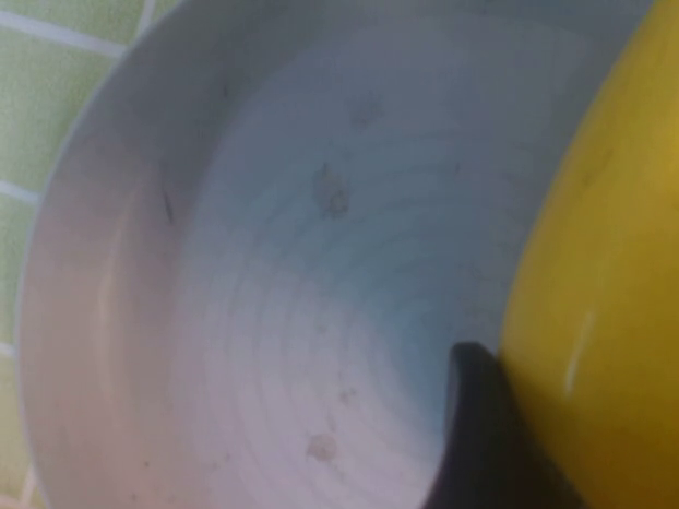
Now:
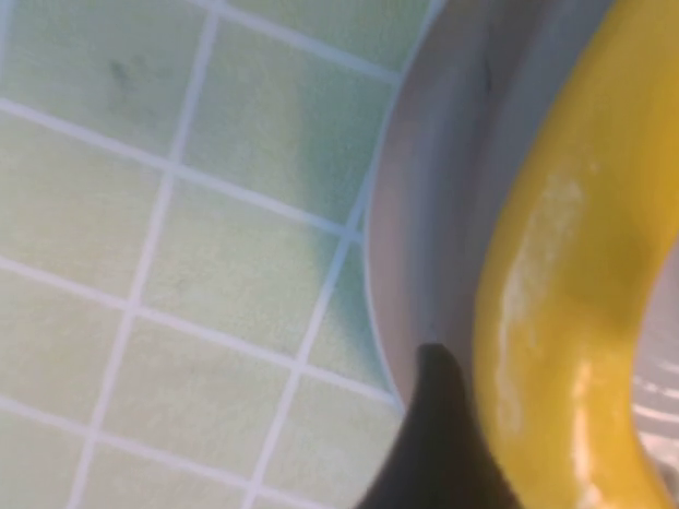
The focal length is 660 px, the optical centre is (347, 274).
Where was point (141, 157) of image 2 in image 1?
out of view
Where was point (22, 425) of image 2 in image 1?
out of view
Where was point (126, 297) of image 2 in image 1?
out of view
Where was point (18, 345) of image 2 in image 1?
out of view
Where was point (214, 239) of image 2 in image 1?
out of view
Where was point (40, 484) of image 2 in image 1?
out of view
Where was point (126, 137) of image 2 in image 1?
out of view
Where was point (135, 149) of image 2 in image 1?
out of view
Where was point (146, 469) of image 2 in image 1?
out of view
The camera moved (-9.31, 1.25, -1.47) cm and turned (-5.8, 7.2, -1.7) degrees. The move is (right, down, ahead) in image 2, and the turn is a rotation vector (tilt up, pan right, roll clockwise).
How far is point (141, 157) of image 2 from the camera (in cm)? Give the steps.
Same point in image 1: out of view, so can't triangulate
Depth by eye ≈ 18.5 cm
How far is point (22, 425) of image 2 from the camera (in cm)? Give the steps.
Same point in image 1: out of view, so can't triangulate
Depth by eye ≈ 20.4 cm
